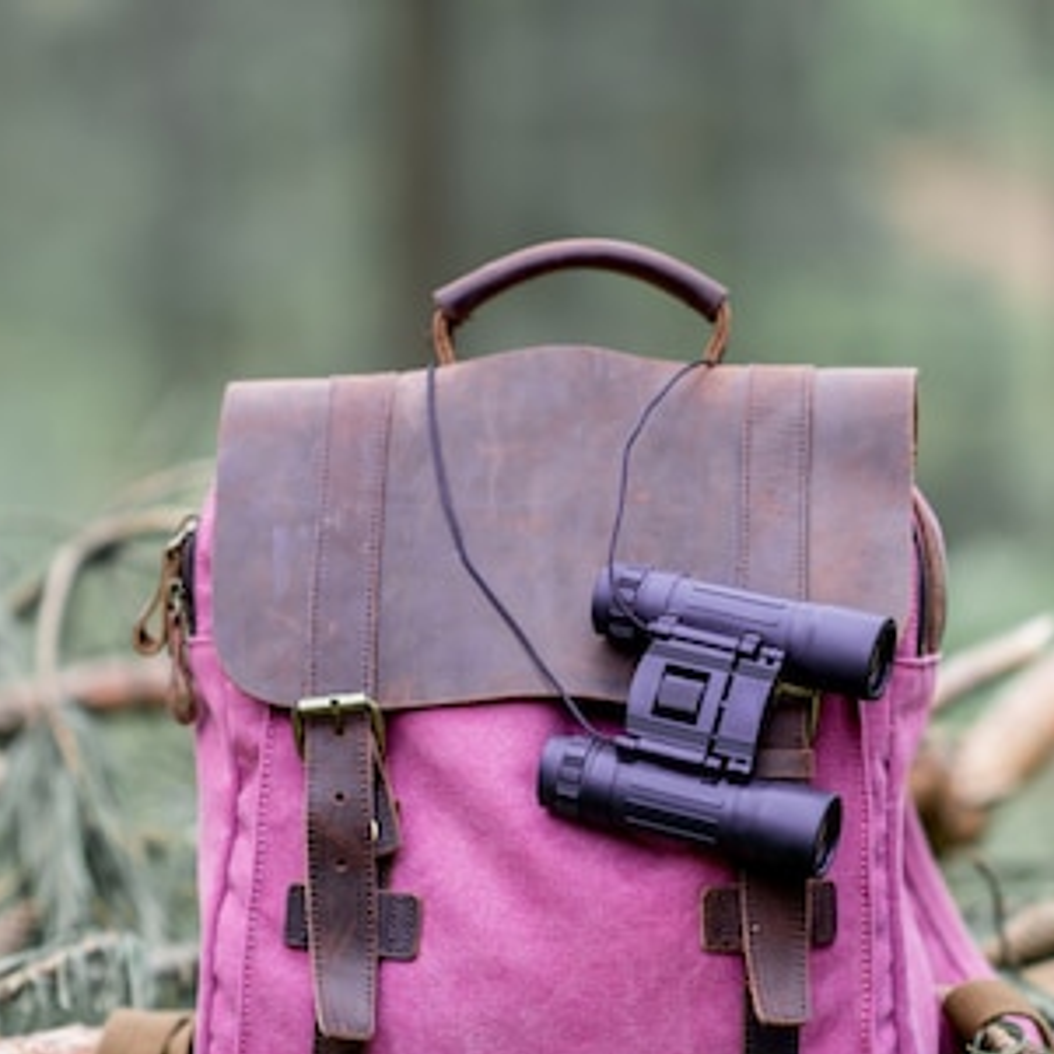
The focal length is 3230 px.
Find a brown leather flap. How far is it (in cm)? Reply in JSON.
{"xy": [537, 516], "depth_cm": 134.7}
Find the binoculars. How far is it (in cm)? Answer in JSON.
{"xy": [712, 716], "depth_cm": 128.6}
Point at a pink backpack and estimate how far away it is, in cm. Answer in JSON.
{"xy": [562, 775], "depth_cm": 130.0}
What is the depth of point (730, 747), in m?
1.283
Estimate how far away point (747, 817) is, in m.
1.278
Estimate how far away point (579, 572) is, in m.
1.335
